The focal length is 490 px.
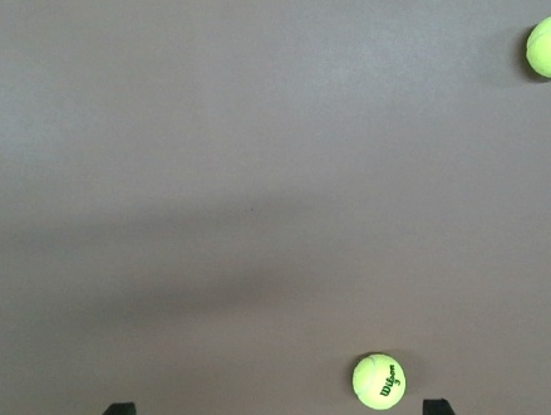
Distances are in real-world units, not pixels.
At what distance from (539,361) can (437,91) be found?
15.16 inches

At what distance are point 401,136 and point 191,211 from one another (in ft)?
0.905

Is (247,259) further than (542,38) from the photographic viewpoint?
Yes

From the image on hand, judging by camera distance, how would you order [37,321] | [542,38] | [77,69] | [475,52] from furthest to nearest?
[37,321] → [77,69] → [475,52] → [542,38]

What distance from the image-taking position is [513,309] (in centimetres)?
60.8

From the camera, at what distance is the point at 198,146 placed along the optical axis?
1.990 feet

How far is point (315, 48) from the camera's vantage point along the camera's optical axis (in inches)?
22.57

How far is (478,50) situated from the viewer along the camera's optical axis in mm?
557

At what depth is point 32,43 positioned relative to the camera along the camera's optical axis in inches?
23.68

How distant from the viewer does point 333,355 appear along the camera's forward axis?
642 mm

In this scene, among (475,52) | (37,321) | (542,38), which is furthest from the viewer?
(37,321)

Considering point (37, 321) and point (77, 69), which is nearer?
point (77, 69)

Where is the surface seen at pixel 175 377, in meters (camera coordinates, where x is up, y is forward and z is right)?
(-0.234, 0.667, -0.137)

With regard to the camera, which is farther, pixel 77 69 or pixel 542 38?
pixel 77 69

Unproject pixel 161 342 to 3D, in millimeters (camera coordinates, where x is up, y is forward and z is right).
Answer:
(-182, 659, -153)

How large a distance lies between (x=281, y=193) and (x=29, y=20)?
356 millimetres

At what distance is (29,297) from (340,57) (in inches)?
19.95

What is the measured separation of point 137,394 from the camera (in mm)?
676

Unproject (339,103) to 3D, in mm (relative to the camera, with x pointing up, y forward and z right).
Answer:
(123, 582, 77)

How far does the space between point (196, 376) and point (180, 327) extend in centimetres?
7.4

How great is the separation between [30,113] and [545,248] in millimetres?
662

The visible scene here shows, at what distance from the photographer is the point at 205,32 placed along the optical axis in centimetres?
58.1

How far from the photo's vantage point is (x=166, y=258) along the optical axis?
636 millimetres
